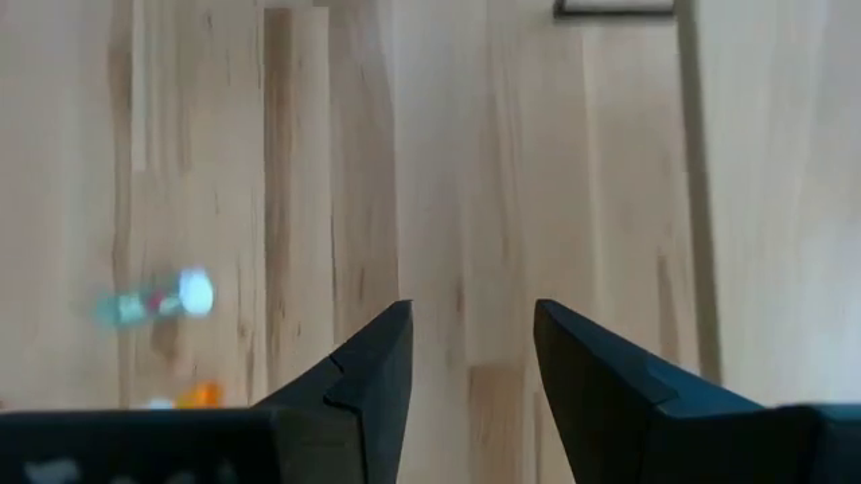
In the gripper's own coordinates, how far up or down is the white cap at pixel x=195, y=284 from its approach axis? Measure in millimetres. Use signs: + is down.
62

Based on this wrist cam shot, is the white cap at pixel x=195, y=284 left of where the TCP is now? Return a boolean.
true

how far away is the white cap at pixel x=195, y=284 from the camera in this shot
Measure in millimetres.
266

